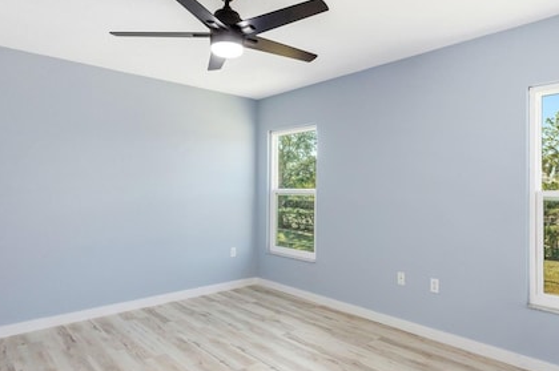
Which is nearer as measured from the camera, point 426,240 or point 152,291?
point 426,240

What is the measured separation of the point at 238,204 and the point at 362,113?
2.12 metres

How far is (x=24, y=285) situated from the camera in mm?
3432

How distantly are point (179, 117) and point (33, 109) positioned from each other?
4.75 ft

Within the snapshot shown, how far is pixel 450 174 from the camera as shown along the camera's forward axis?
122 inches

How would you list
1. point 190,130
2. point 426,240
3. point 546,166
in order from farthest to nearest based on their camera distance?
point 190,130 → point 426,240 → point 546,166

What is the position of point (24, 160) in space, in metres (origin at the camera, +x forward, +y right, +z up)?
(3.50, -2.37, 0.23)

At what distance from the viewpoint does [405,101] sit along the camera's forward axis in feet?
11.5

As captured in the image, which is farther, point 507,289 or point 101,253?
point 101,253

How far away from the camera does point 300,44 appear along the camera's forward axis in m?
3.23

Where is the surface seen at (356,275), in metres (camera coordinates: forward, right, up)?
(3.84, 0.84, -0.98)

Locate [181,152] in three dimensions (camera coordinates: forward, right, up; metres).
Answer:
(4.51, -1.19, 0.40)

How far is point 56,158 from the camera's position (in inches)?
144

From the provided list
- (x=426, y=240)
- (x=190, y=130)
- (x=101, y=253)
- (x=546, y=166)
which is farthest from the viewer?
(x=190, y=130)

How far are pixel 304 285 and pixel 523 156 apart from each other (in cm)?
276

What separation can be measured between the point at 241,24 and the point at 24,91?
2.54m

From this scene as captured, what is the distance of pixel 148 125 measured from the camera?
14.0 ft

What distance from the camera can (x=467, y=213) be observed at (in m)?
2.98

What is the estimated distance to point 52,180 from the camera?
3637mm

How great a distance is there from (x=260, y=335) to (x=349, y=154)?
82.5 inches

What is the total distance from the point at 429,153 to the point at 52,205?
11.9ft

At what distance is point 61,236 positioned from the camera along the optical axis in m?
3.66

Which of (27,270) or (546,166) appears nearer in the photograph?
(546,166)
